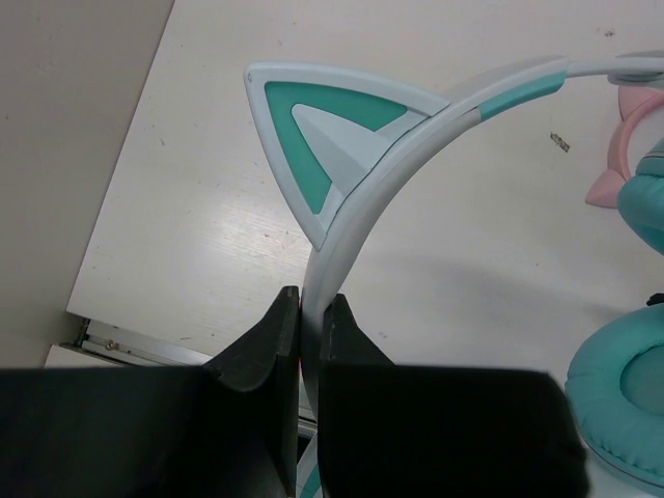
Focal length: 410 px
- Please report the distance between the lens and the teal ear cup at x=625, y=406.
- Depth: 16.0 centimetres.
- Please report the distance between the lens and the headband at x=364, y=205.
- Depth: 11.2 centimetres.
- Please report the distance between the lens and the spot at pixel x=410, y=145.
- Depth: 10.7 centimetres.
